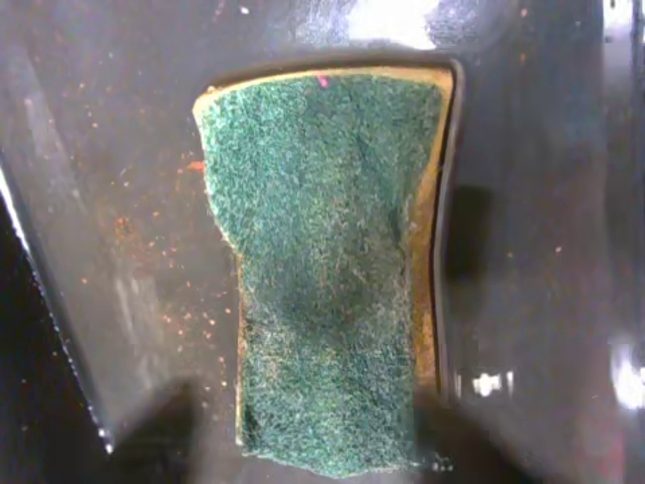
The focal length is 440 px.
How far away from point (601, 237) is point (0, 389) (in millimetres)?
168

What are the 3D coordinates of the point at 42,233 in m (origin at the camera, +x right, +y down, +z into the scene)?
(-0.086, -0.003, 0.129)

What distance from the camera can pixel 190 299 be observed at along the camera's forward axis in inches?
5.11

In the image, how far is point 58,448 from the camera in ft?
0.456

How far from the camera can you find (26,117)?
11.8cm

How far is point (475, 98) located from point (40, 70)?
112mm

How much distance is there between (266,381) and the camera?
0.111 meters

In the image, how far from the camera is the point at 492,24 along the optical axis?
3.77 inches

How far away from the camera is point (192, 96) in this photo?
110 millimetres

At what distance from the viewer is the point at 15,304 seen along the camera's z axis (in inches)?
5.06

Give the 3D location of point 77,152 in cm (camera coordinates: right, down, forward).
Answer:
(-6.9, -2.5, 11.9)

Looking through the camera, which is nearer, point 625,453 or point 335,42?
point 335,42

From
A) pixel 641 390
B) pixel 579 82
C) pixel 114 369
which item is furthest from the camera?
pixel 114 369

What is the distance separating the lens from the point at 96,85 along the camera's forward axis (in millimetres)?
113

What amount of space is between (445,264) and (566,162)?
0.037m

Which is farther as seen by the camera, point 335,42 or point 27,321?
point 27,321

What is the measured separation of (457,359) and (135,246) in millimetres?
98
